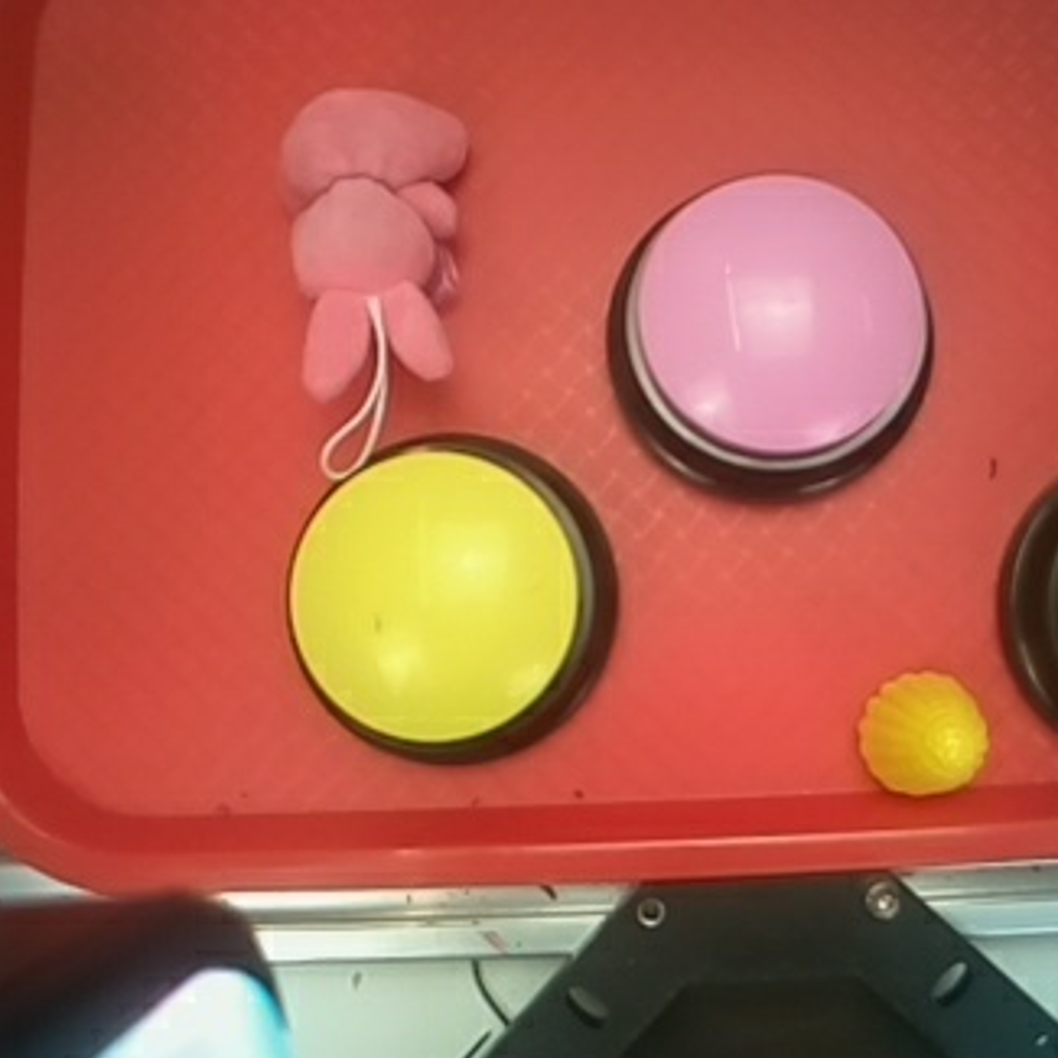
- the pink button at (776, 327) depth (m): 0.264
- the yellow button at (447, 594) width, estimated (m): 0.071
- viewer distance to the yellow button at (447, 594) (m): 0.253
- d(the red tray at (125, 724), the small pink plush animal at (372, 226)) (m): 0.147
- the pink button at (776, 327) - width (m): 0.076
